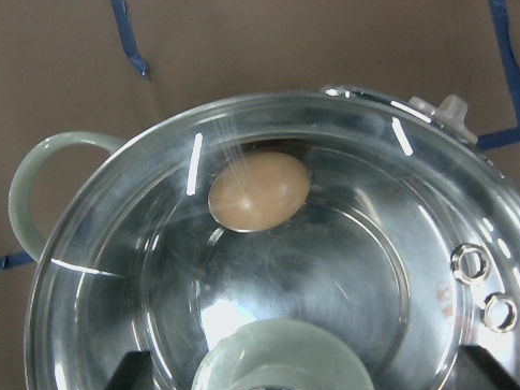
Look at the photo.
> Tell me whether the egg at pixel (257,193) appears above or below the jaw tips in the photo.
Above.
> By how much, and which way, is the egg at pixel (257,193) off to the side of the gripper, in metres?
0.016m to the left.
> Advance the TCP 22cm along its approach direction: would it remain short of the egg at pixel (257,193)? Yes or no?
No.
